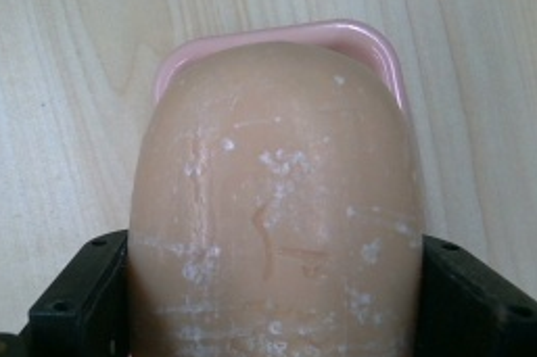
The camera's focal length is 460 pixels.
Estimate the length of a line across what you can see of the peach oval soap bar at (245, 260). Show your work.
Actual size ~ 4.8 cm
Edge pixels: (130, 260), (418, 260)
Size in the image = 418 - 130 = 288 px
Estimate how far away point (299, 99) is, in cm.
7.0
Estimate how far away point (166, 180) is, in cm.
7.2
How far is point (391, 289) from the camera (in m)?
0.07
